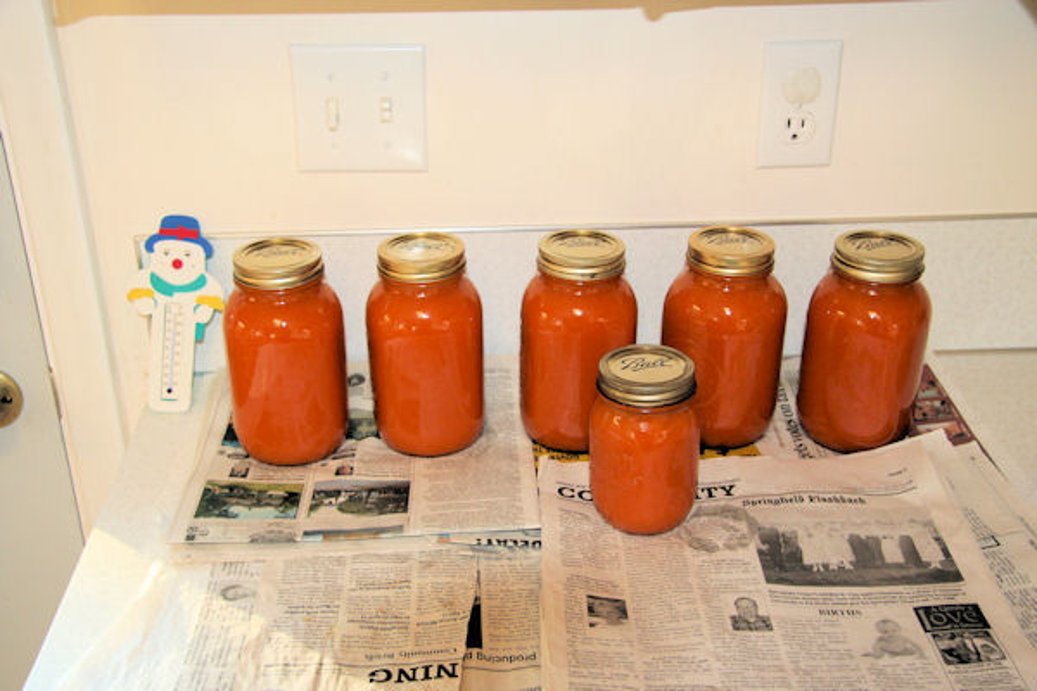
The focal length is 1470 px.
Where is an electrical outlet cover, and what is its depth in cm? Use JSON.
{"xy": [799, 102], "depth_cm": 129.5}
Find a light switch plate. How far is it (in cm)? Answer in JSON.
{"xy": [360, 107], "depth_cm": 127.8}
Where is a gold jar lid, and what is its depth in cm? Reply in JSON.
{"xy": [647, 375], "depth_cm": 113.5}
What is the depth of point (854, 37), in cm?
127.8
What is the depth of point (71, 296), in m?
1.330
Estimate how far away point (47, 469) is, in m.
1.411
